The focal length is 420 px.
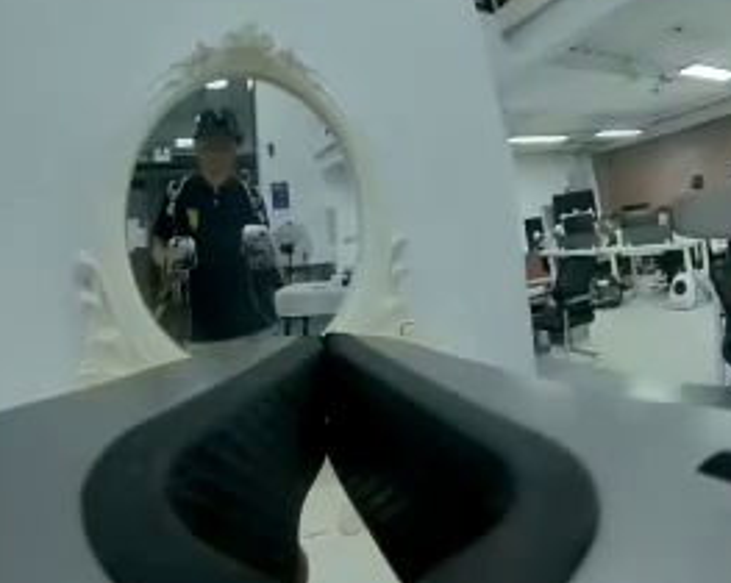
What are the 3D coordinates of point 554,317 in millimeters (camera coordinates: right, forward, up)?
(2001, 4529, -357)

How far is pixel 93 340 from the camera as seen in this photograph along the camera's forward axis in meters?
0.668

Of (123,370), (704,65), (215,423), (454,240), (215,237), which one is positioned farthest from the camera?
(704,65)

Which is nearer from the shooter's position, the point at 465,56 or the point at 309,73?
the point at 309,73

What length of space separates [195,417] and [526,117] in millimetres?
5957

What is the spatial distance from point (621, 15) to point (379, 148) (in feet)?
11.014

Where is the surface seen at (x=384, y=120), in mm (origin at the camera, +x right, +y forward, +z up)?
(49, 878, 373)

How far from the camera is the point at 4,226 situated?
0.586 m

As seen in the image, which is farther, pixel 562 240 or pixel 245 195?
pixel 562 240

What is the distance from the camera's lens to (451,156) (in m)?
0.983

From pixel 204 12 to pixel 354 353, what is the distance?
0.857m

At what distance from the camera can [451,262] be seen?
985 mm

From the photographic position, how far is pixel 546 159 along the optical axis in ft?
19.732

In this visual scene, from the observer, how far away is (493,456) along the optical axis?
73 mm

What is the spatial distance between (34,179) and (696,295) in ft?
21.892

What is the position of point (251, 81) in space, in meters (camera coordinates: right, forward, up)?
(-0.236, 0.763, 0.421)

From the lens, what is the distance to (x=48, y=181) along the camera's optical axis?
607mm

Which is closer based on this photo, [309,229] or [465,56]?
[309,229]

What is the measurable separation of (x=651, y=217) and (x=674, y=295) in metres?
1.201

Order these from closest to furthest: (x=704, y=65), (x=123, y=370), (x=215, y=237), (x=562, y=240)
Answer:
(x=123, y=370) → (x=215, y=237) → (x=704, y=65) → (x=562, y=240)

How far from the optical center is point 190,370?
9.5cm

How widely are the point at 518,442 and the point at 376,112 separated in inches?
35.25

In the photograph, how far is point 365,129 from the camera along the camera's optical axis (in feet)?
2.794
